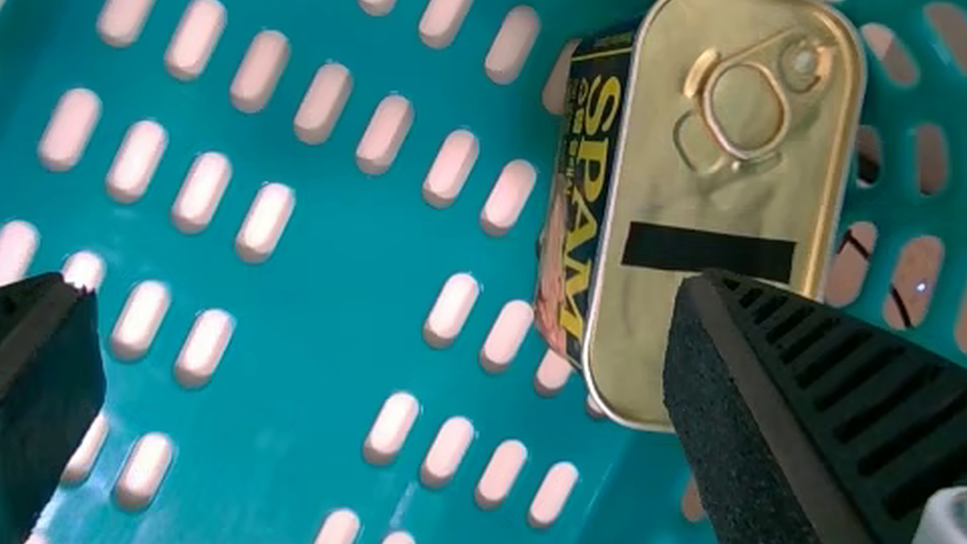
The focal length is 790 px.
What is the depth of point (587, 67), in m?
0.195
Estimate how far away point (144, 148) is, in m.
0.199
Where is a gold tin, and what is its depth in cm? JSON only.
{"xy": [730, 166], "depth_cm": 17.6}
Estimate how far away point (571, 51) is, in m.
0.215
